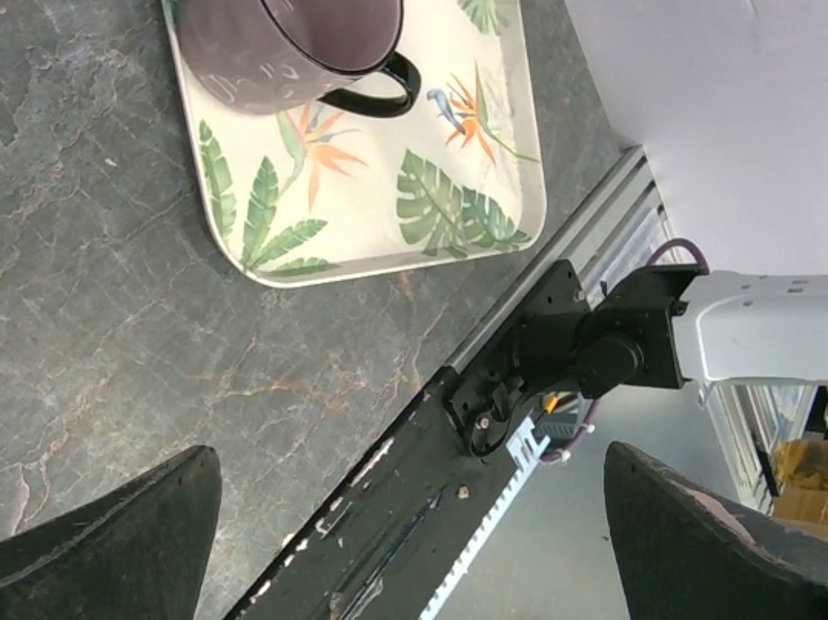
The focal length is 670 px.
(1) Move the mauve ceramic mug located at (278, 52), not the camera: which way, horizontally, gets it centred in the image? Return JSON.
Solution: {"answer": "right"}
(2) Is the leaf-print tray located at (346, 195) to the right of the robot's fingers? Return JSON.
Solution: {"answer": false}
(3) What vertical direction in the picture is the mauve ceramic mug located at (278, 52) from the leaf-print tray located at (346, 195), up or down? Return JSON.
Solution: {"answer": "up"}
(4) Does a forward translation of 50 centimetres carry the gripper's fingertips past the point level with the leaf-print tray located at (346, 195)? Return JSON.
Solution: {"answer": true}
